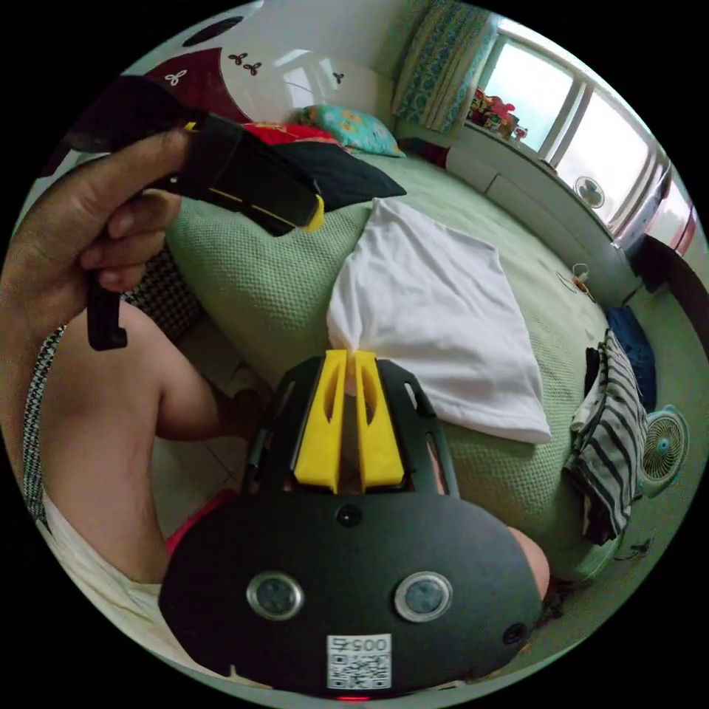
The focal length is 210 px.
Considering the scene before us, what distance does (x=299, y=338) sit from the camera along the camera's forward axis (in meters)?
0.237

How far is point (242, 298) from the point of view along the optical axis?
25.8cm

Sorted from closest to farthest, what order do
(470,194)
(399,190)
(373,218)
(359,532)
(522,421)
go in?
(359,532), (522,421), (373,218), (399,190), (470,194)

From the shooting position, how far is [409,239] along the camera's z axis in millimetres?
309

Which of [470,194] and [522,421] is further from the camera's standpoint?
[470,194]

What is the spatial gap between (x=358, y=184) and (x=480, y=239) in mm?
327

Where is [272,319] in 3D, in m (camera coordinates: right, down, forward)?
(-0.103, -0.049, 0.245)

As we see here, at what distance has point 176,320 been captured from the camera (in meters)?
0.599

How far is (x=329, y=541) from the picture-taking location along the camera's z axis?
3.9cm

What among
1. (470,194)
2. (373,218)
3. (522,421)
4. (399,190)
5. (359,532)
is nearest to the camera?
(359,532)

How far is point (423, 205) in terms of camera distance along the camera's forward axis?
43.5cm

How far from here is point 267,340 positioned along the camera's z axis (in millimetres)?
254

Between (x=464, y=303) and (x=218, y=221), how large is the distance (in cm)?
44.4

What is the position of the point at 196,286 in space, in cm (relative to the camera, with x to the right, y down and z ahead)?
(-29.0, -13.3, 30.0)

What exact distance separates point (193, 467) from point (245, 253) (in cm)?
66.1

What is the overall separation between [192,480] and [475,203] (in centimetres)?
156.1

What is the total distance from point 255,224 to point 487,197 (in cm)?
154.9

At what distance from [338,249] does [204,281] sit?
23.5cm

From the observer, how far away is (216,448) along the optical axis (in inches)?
21.12

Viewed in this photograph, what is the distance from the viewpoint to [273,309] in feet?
0.804

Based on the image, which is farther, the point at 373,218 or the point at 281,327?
the point at 373,218

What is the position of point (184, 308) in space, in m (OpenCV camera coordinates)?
(-0.632, -0.187, 0.603)
